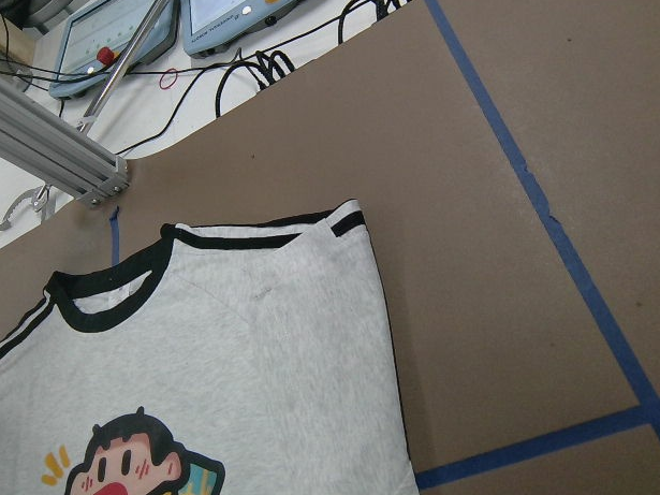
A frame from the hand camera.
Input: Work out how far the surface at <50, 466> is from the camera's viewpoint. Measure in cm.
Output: 45.5 centimetres.
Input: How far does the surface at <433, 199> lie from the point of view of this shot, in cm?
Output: 39.0 centimetres.
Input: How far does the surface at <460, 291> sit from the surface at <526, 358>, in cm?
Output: 6.2 centimetres.
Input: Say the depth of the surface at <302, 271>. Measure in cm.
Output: 41.1 centimetres.
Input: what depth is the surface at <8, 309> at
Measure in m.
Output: 0.582 metres.
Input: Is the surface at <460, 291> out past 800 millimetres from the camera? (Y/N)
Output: N.
